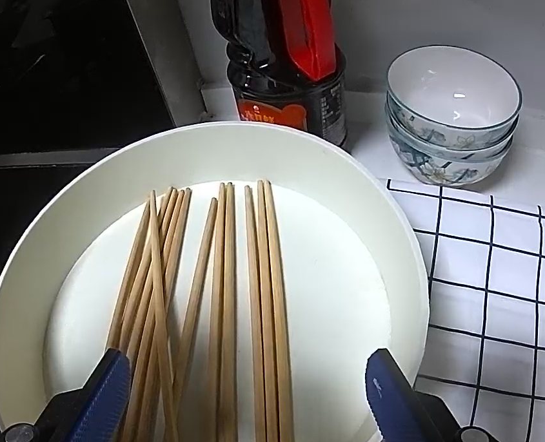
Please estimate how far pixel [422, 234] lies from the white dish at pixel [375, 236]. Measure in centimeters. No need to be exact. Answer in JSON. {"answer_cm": 6}
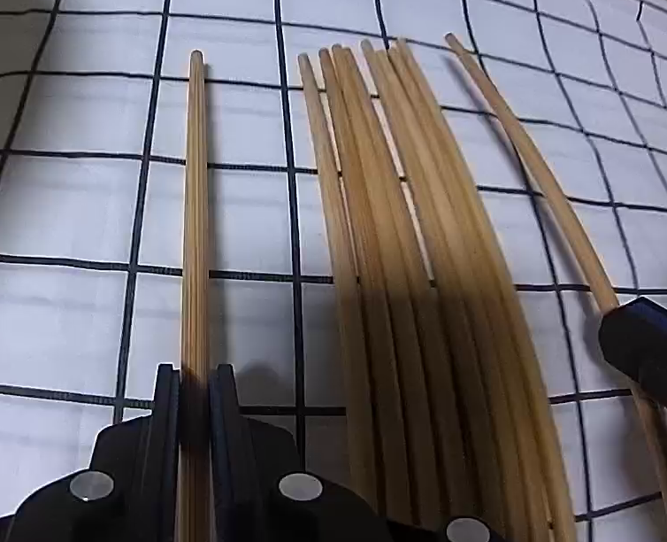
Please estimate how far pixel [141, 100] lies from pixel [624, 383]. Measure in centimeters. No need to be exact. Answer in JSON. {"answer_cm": 20}
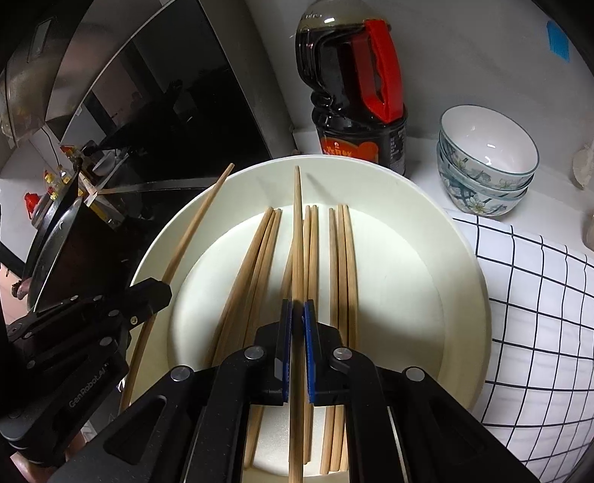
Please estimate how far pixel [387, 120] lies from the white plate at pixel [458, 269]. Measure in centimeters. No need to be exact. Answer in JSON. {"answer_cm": 14}
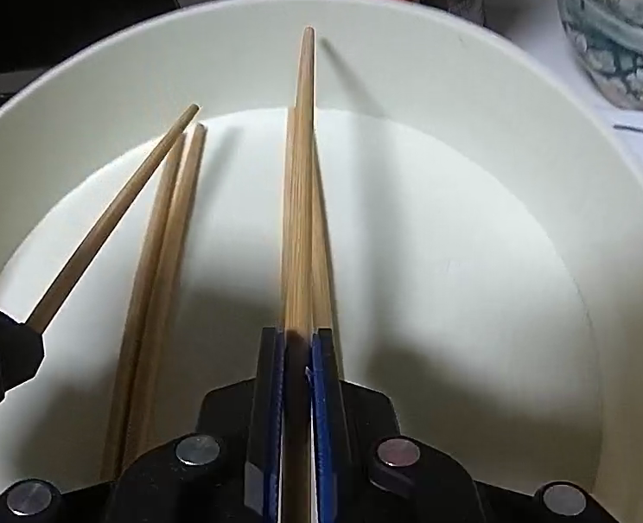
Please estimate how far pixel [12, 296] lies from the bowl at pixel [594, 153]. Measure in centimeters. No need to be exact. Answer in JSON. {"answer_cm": 24}
